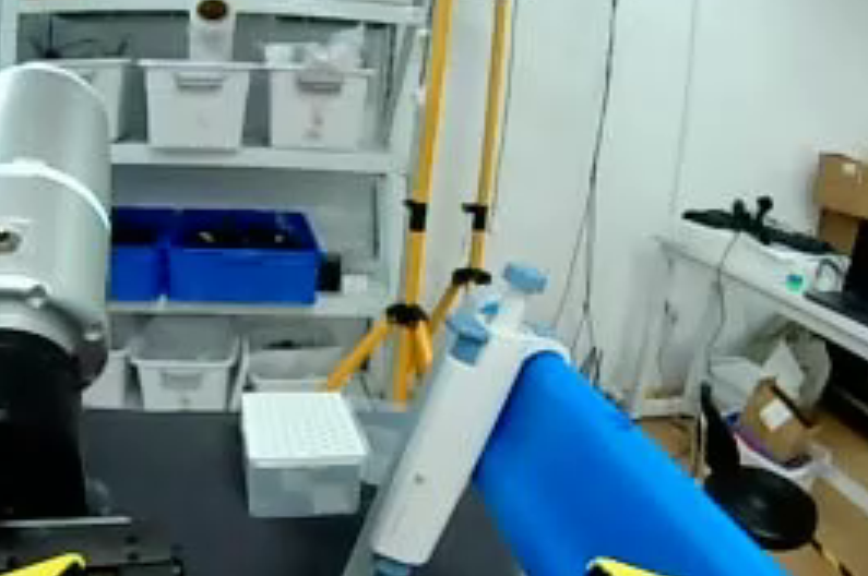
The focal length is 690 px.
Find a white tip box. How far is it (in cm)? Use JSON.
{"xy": [302, 450], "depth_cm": 59.8}
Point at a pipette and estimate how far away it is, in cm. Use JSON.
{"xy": [427, 450], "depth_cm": 29.0}
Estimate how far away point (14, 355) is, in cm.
20.1
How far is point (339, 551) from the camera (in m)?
0.562
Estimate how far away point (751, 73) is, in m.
2.487
